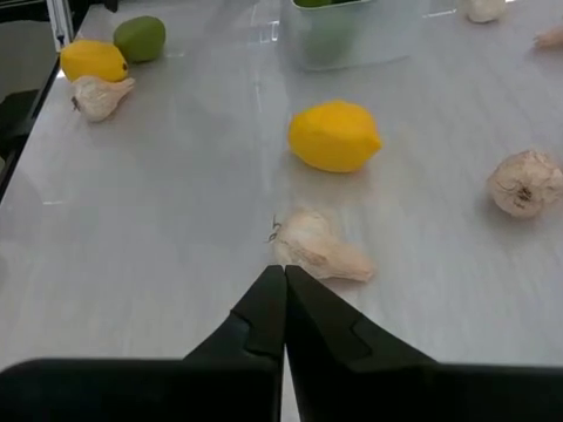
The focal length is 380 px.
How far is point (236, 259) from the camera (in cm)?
26.0
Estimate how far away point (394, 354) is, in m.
0.060
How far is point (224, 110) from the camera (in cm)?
35.8
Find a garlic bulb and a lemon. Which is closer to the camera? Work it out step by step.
Garlic bulb: pixel (99, 94), depth ≈ 34.7 cm
Lemon: pixel (333, 136), depth ≈ 26.8 cm
Comparison: 26.8 < 34.7
Closer: lemon
